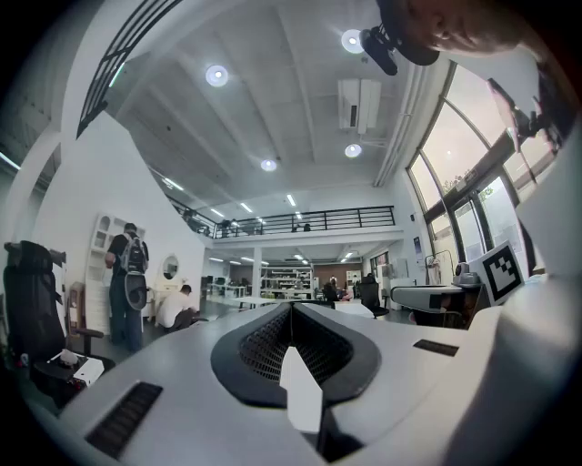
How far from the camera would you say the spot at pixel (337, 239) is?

about 176.1 inches

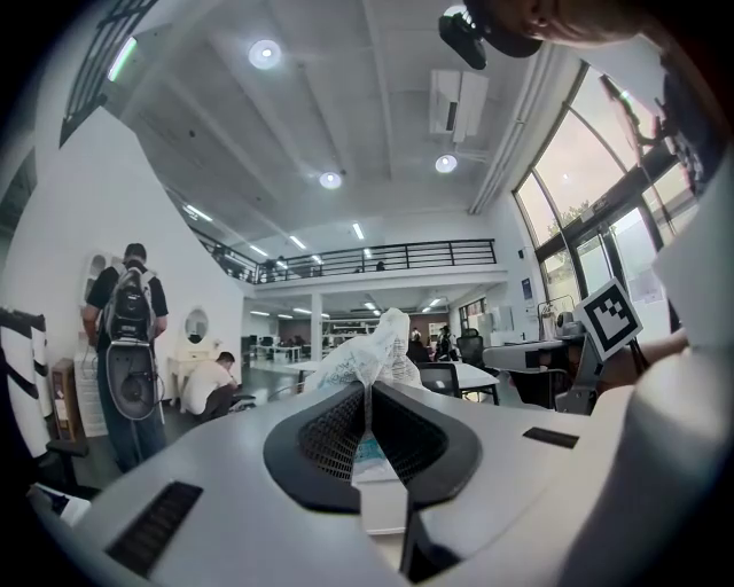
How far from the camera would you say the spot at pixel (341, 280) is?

about 182.2 inches

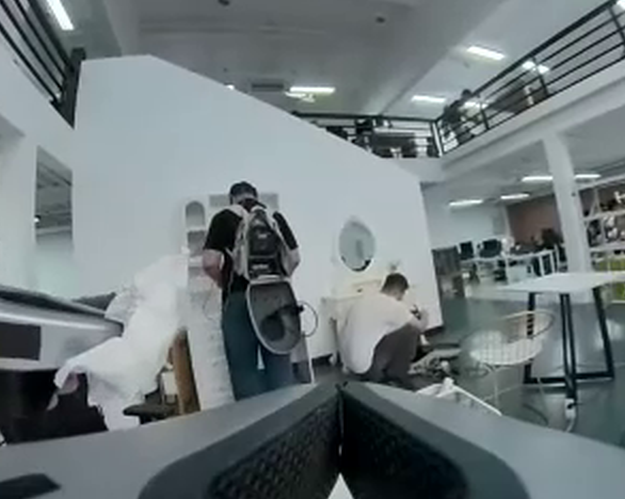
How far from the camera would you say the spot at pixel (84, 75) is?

about 117.1 inches

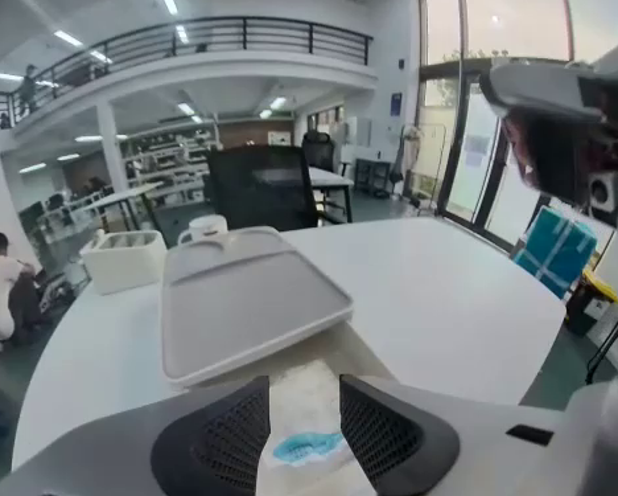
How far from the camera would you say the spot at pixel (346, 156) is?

about 176.7 inches

